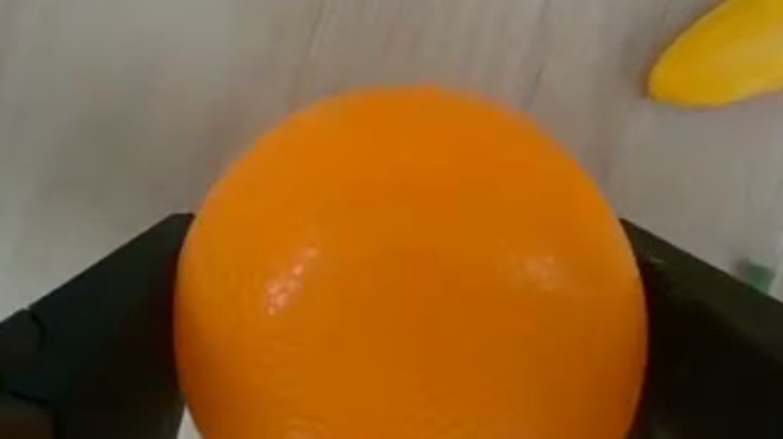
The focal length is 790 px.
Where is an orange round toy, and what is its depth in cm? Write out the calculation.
Pixel: (413, 326)
Edge pixels: (175, 321), (643, 313)
Apparent size = √((643 − 175)² + (321 − 313)²) = 468 px
True size ≈ 4.5 cm
Distance from the camera = focal length × true size / apparent size = 790 × 4.5 / 468 = 7.6 cm
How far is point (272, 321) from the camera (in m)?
0.071
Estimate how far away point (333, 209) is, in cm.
7.3
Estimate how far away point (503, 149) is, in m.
0.077
